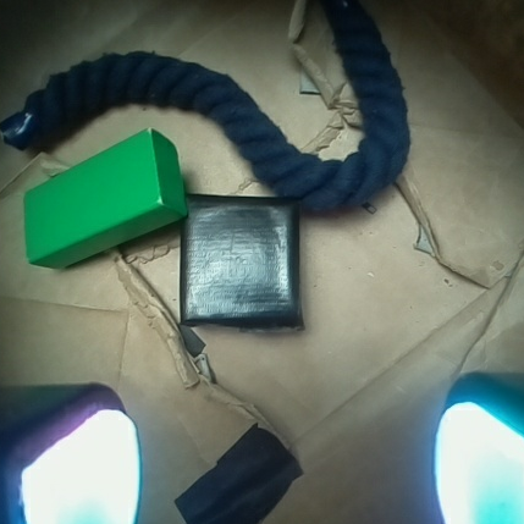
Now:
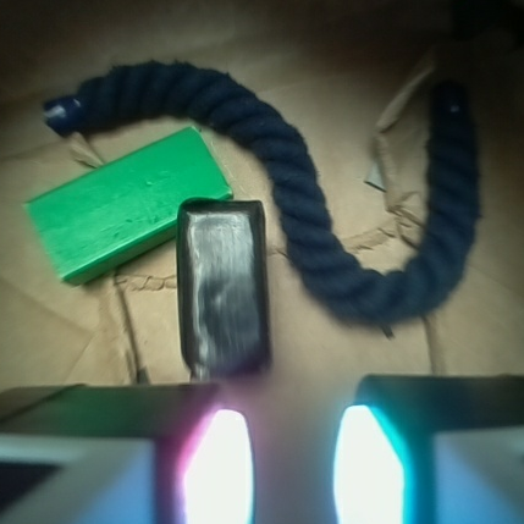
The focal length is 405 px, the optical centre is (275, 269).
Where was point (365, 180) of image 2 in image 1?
[300, 91]
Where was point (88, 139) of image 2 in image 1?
[52, 153]
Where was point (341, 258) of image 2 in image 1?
[303, 158]
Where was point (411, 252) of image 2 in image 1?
[360, 134]
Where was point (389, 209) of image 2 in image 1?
[329, 107]
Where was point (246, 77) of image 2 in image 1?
[163, 46]
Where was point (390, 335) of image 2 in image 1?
[370, 208]
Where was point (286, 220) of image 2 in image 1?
[245, 148]
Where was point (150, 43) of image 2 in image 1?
[70, 52]
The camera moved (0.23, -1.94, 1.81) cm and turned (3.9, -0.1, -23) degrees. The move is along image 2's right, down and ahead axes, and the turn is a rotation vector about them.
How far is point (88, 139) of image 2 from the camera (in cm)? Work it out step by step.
In image 1: (52, 153)
Lens distortion: too large to triangulate
Estimated depth: about 15.1 cm
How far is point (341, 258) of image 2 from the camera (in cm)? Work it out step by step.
In image 1: (303, 158)
Lens distortion: small
Without the rotation = (303, 158) rotated by (-3.9, 0.1, 23) degrees = (338, 206)
Parallax in y = 206 - 258 = -52 px
Pixels from centre = 206 - 269 = -63 px
Depth = (focal length * move down - pixels from centre * move ahead) / parallax = (405 * (-1.94) - (-63) * 1.81) / (-52) = (-785.7 - (-114.03)) / (-52) = -671.67 / (-52) = 12.9 cm
